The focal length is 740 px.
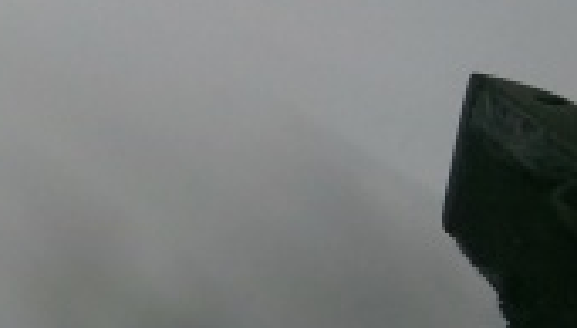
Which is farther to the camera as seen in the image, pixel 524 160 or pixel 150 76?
pixel 150 76

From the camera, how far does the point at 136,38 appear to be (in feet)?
0.607

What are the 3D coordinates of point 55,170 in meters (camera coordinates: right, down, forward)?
(-0.053, 0.002, 0.163)

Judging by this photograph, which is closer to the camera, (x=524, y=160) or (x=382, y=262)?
(x=524, y=160)

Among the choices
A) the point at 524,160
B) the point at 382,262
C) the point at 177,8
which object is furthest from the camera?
the point at 177,8

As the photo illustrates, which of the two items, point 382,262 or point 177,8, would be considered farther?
point 177,8

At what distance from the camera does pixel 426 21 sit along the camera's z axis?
0.664ft

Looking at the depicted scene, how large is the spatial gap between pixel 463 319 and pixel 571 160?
8.4 centimetres

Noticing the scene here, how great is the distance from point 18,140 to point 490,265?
0.111 metres

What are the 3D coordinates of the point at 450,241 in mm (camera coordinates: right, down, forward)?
(34, 16, 171)

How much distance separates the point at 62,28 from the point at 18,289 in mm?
71

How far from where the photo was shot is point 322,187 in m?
0.172

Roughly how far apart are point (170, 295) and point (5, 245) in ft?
0.122

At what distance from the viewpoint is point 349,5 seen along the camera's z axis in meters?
0.201

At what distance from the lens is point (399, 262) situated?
0.166m

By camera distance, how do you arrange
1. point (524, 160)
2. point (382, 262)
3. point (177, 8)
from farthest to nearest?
point (177, 8), point (382, 262), point (524, 160)

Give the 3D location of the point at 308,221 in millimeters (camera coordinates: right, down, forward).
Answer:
(4, 12, 167)

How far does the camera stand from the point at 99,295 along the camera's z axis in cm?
15.1

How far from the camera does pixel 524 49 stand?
7.96 inches

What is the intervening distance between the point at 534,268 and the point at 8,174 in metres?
0.114

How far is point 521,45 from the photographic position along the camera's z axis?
203 millimetres

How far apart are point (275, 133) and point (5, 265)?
0.069 metres

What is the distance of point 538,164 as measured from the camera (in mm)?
90
